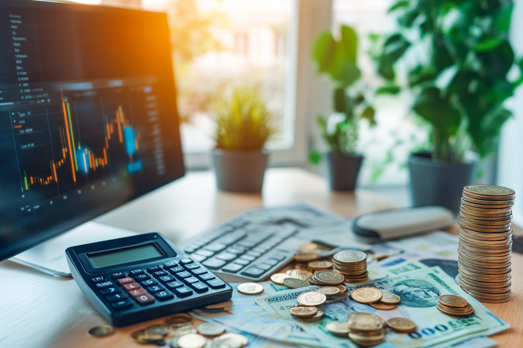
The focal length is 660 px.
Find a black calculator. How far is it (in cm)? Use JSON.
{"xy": [142, 278], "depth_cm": 58.7}
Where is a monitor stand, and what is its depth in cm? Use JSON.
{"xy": [58, 245], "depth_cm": 68.2}
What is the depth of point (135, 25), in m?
0.754
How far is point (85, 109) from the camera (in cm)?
67.3
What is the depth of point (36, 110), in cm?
60.9
